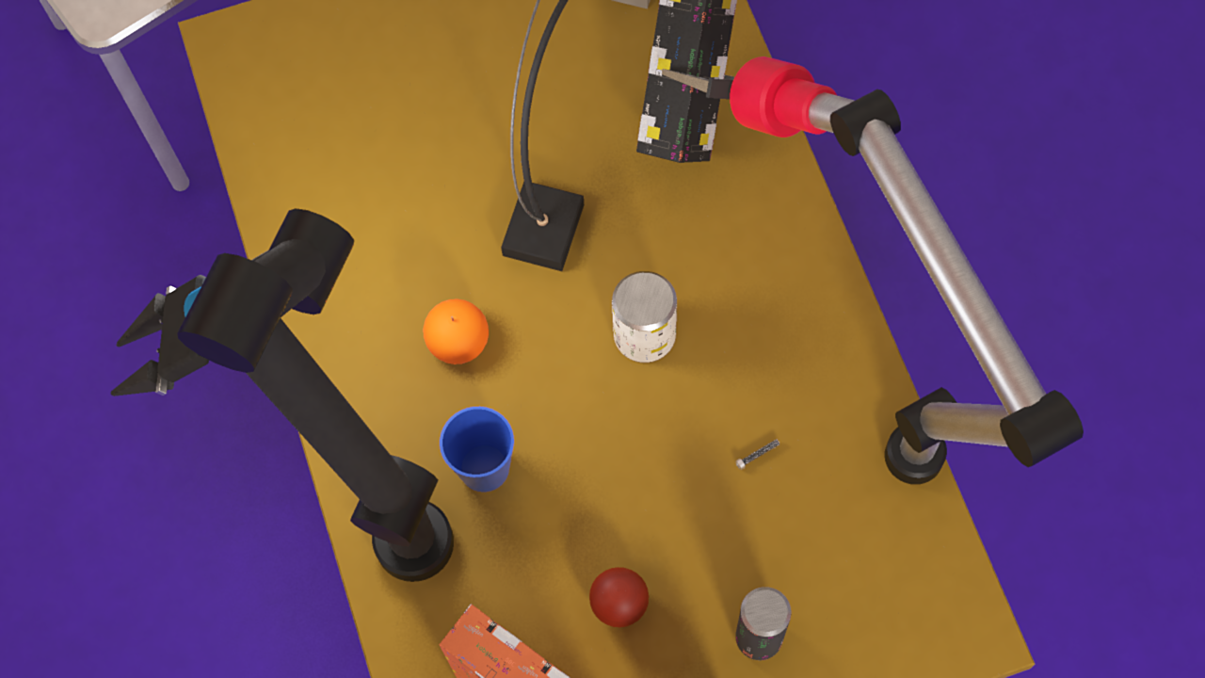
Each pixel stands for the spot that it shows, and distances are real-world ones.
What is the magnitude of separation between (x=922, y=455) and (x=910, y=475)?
0.131 feet

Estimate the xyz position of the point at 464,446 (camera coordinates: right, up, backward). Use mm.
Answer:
(-160, -125, -2080)

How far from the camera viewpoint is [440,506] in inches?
81.84

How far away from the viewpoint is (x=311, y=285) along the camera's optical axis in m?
1.618

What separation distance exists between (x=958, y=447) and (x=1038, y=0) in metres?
0.805

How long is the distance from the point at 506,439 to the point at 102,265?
109.4cm

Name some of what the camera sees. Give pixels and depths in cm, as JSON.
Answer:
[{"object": "cup", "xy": [478, 447], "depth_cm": 209.9}, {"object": "bolt", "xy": [756, 454], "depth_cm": 208.2}]

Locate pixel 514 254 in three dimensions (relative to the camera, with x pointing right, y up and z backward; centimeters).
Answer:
(-10.7, 10.2, -217.5)

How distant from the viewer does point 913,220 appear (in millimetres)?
1807

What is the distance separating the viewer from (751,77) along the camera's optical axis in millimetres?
2005

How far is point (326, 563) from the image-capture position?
267.5 cm

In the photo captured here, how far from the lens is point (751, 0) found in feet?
9.880

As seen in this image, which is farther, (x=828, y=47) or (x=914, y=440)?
(x=828, y=47)

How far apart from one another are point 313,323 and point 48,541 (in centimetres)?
78.8

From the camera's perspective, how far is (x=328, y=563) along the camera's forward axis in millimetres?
2675

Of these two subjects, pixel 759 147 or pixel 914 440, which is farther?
pixel 759 147

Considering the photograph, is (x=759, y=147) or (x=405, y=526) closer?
(x=405, y=526)

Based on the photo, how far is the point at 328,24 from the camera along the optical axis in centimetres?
231.9
